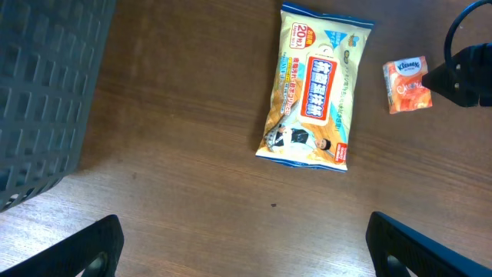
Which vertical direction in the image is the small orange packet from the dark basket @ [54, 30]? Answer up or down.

Down

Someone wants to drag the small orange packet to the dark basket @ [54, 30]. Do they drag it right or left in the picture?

Left

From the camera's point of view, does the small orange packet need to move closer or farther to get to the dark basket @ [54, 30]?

Closer

